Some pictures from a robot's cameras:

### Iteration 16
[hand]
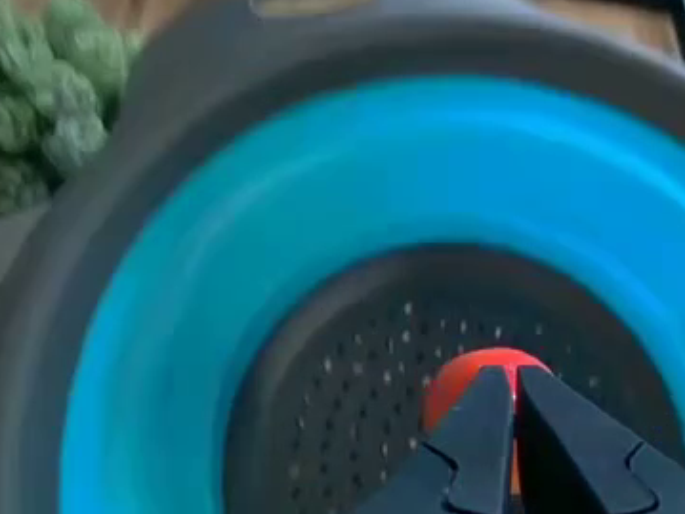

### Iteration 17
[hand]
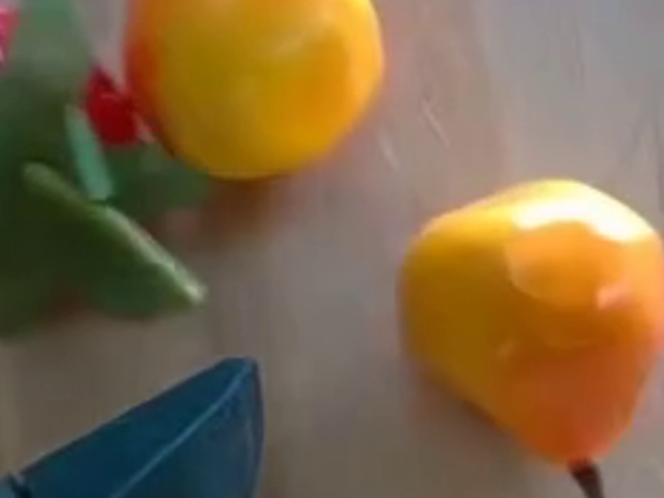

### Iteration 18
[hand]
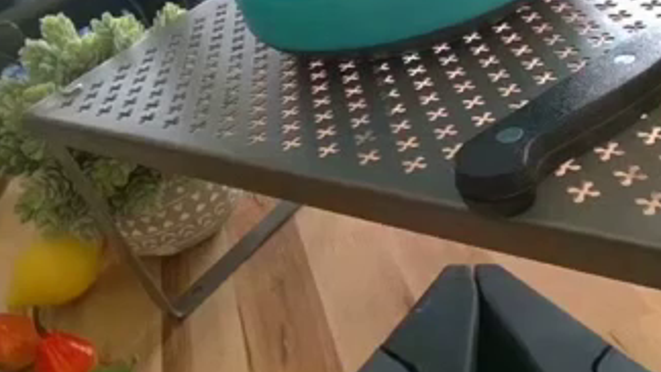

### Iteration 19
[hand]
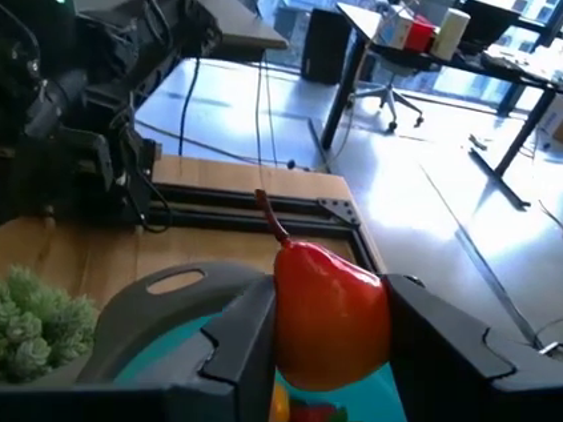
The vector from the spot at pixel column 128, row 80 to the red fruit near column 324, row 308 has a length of 48.6 centimeters.
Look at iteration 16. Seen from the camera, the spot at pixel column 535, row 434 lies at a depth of 8.0 centimeters.
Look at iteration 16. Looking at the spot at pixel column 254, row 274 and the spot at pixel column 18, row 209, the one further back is the spot at pixel column 18, row 209.
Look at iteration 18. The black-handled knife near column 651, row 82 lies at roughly 15.5 centimeters from the camera.
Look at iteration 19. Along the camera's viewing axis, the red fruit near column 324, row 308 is 8.9 centimeters out.
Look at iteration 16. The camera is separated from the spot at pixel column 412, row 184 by 18.1 centimeters.
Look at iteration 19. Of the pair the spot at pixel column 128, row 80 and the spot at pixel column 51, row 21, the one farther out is the spot at pixel column 128, row 80.
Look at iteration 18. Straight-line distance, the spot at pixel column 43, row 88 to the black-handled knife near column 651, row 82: 29.3 centimeters.
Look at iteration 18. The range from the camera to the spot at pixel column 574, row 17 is 21.4 centimeters.
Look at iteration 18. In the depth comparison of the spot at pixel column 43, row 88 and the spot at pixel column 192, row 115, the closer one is the spot at pixel column 192, row 115.
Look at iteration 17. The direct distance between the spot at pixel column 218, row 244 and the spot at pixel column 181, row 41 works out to 2.9 centimeters.
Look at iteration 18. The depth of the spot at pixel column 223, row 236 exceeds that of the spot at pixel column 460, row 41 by 20.5 centimeters.
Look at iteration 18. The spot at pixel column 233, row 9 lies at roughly 33.8 centimeters from the camera.
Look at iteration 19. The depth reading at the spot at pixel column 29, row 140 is 32.7 centimeters.
